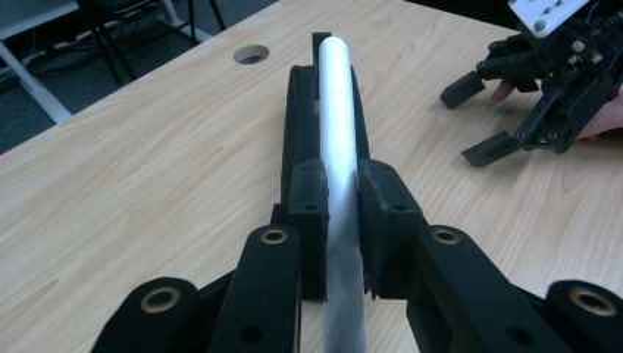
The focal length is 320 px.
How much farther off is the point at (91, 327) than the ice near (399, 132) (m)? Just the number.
No ice visible
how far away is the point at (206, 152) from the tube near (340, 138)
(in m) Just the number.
0.249
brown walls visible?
Nope
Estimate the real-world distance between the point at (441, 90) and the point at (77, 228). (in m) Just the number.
0.395
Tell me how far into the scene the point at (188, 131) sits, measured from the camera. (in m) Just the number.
0.350
